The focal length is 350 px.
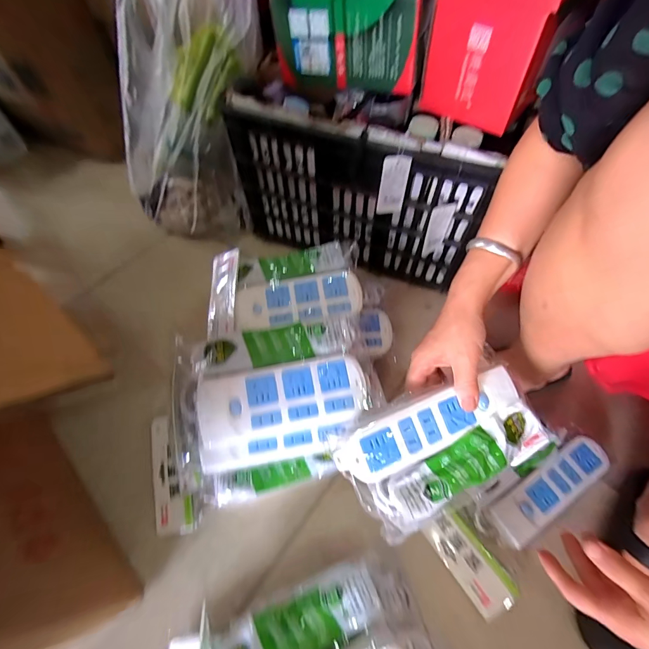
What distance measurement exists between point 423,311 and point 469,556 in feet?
1.285

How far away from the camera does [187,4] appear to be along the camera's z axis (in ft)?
1.761

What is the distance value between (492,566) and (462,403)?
0.816 ft

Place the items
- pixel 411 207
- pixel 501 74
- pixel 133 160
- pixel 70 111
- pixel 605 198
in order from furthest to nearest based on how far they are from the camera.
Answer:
pixel 70 111 → pixel 133 160 → pixel 411 207 → pixel 501 74 → pixel 605 198

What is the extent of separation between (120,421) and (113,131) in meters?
0.722

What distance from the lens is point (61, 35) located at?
0.681m

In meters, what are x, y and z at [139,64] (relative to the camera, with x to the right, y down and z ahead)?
(-0.279, -0.393, 0.533)

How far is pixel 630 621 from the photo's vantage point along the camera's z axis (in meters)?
0.292

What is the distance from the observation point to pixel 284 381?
40.9 cm

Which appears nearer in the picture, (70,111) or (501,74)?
(501,74)

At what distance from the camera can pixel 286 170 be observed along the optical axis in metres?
0.591

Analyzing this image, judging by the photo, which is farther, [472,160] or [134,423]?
[134,423]

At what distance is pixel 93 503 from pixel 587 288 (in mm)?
600

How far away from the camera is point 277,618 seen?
0.362 m

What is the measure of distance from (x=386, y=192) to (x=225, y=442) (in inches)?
15.74

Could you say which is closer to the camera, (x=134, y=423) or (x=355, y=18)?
(x=355, y=18)

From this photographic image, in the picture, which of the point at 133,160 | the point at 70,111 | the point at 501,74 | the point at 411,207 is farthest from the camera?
the point at 70,111

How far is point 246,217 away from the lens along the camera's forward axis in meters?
0.739

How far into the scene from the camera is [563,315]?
1.036 ft

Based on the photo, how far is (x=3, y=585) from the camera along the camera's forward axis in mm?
290

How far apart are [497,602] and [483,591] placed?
0.058 ft

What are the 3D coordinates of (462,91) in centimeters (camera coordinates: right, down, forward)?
(18.0, -30.3, 46.0)

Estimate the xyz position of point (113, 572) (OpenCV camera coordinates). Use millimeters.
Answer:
(-241, 284, 404)
